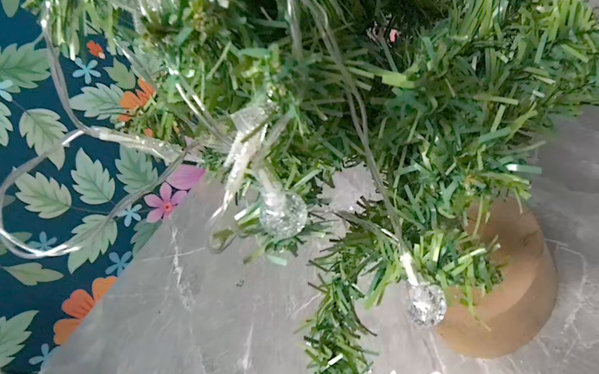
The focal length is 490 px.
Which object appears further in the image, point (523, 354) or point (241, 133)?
point (523, 354)

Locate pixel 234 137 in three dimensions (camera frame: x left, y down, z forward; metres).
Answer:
(0.019, -0.016, 0.184)

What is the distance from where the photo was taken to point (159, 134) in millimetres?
225

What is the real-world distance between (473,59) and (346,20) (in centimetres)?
5.5

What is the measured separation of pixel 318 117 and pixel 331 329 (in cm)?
11.1

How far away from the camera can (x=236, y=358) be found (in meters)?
0.492

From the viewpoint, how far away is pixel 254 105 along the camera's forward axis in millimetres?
171

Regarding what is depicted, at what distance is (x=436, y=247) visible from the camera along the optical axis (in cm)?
19.6

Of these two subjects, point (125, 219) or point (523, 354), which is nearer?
point (523, 354)

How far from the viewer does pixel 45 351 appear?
0.754 metres

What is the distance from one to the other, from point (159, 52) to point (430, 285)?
0.135m

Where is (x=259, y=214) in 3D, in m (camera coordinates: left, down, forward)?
(0.013, 0.010, 0.203)

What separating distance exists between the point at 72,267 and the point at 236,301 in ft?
1.035

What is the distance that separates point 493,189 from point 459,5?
7.2 cm

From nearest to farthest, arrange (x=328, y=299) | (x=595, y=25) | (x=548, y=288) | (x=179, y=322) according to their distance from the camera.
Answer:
(x=595, y=25)
(x=328, y=299)
(x=548, y=288)
(x=179, y=322)

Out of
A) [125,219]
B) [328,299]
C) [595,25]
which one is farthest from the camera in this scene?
[125,219]

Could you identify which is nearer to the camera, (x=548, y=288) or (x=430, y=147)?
(x=430, y=147)

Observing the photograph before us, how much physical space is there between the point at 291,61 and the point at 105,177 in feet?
2.173

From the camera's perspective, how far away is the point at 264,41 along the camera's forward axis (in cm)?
16.5

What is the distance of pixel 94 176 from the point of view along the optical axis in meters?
0.763

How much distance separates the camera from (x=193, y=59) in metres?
0.170

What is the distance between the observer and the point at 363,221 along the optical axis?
234 millimetres

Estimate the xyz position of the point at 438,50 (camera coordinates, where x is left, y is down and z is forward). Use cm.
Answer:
(-5.3, -4.8, 18.0)
